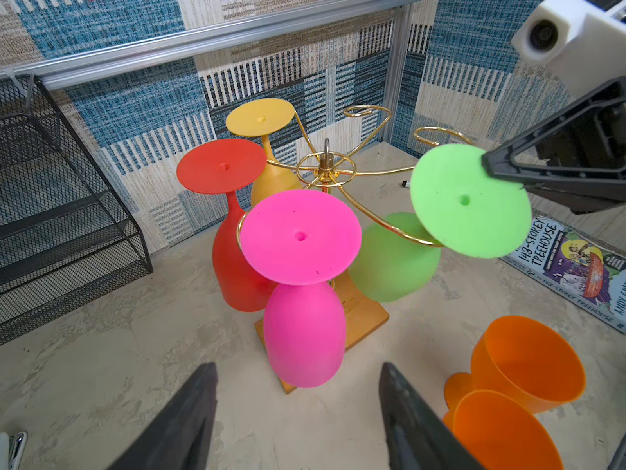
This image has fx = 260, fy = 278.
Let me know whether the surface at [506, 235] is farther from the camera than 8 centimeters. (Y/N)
Y
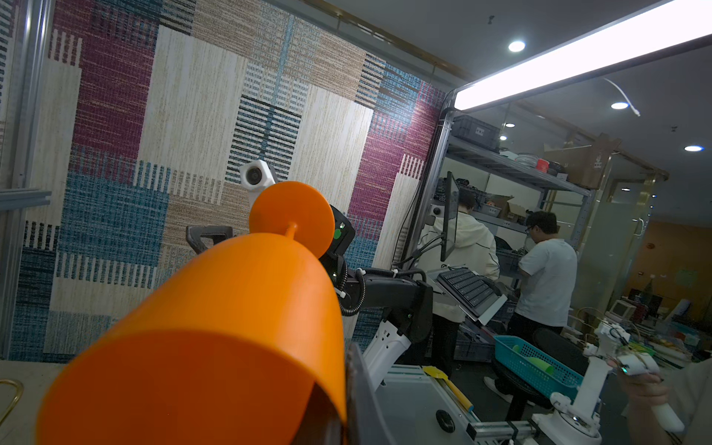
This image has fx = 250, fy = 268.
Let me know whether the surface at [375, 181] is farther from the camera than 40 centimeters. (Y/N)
Y
